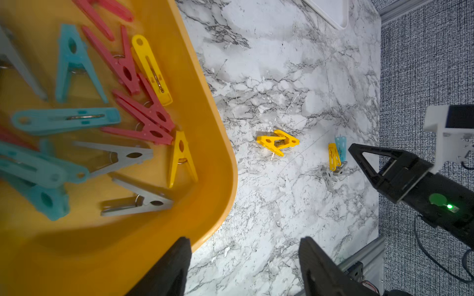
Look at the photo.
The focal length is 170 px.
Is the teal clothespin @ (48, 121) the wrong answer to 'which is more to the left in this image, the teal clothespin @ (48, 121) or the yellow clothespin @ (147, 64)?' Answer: No.
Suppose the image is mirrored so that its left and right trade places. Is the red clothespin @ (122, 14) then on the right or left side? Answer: Right.
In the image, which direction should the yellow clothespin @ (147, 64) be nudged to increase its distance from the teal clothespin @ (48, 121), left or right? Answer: Right.
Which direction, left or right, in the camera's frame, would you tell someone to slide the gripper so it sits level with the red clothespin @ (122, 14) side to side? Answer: Left.
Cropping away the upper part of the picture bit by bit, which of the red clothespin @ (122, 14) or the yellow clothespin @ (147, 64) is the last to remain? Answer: The yellow clothespin.
